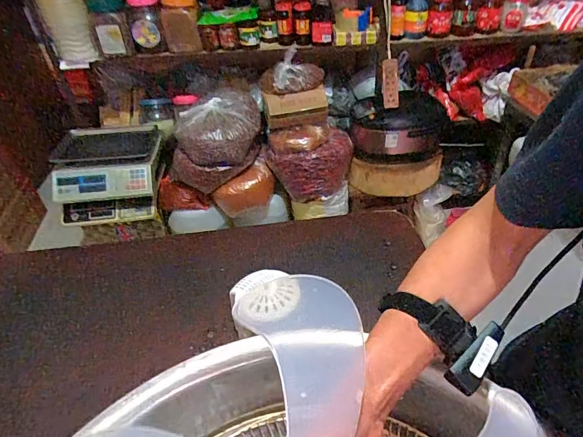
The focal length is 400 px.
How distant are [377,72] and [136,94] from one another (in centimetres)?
95.3

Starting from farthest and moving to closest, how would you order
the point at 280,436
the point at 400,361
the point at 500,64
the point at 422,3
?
the point at 500,64 → the point at 422,3 → the point at 280,436 → the point at 400,361

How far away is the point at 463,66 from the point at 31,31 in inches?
60.36

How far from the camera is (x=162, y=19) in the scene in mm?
1349

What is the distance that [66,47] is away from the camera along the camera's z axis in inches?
54.71

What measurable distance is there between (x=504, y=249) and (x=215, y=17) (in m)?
1.25

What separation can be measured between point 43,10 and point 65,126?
50.1cm

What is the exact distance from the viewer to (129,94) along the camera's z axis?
5.262 feet

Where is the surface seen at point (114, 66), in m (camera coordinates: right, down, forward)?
(-0.635, -0.553, 1.478)

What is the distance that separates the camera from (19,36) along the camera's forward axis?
1380mm

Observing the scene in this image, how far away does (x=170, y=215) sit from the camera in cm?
149.5

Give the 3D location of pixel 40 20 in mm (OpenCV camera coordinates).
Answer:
(-811, -644, 1341)

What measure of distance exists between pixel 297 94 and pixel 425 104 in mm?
572

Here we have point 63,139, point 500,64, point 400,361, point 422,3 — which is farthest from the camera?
point 63,139

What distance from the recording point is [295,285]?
631 mm

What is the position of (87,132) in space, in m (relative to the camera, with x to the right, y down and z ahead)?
(-0.734, -0.312, 1.495)

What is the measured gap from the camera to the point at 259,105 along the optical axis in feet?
4.68

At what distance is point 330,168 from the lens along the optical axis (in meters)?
1.38

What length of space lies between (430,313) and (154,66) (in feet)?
4.72

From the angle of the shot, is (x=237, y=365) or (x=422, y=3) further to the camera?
(x=422, y=3)

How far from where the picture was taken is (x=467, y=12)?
129.2 centimetres

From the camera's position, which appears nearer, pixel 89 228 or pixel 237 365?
pixel 237 365

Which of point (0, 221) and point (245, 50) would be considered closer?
point (245, 50)
